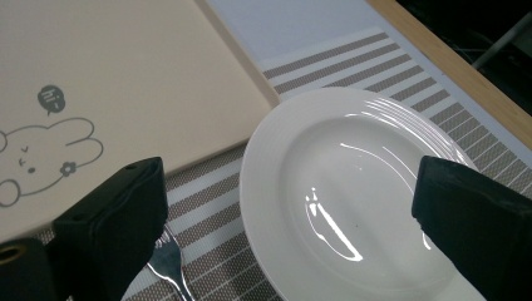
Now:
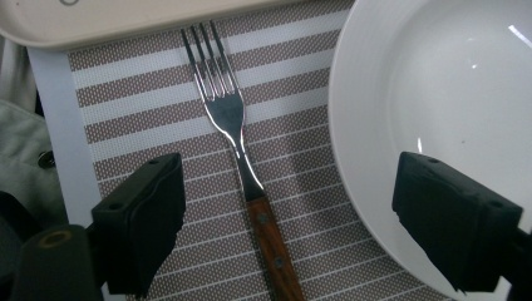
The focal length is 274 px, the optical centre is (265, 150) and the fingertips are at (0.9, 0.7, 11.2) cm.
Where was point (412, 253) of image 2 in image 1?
out of view
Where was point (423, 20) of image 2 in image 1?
[298, 147]
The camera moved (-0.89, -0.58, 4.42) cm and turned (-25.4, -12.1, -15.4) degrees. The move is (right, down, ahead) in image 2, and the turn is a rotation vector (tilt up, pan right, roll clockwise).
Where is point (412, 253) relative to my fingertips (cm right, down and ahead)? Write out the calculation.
Match in image 1: out of view, so can't triangulate
Depth by eye ≈ 13.7 cm
Right of the camera = (x − centre x) × depth ÷ focal length = (412 − 265) × 13.7 ÷ 274 = 7.3 cm
Down from the camera = (y − centre y) × depth ÷ focal length = (253 − 150) × 13.7 ÷ 274 = 5.1 cm
From the fingertips = (right, down, depth) − fingertips = (7.3, 5.1, 13.7) − (0.9, 0.7, 11.2) = (6.4, 4.4, 2.5) cm
Between the fingers? no
